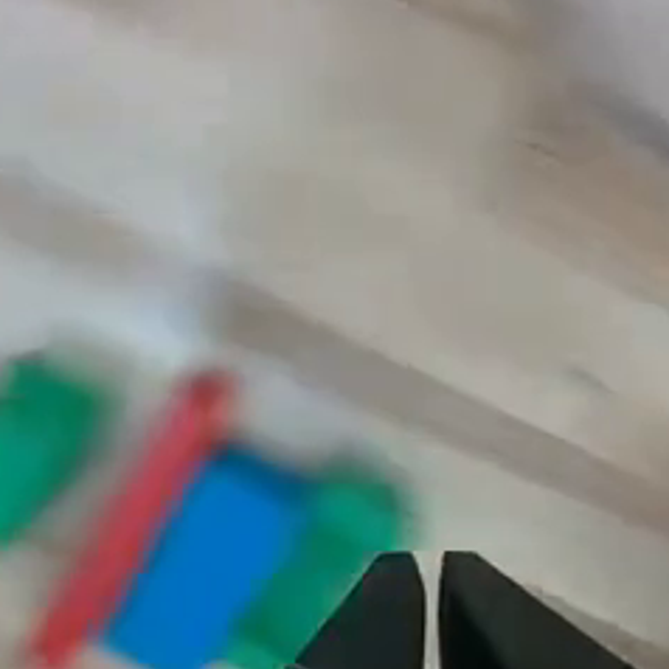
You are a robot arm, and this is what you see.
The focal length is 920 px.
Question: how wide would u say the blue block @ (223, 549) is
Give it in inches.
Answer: 1.1 in.

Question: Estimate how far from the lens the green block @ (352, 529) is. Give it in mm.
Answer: 243 mm.

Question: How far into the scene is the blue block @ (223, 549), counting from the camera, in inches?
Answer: 9.5 in.

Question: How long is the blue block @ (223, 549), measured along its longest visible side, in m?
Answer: 0.065 m.

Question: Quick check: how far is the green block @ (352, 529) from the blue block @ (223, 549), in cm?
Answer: 3.4 cm.

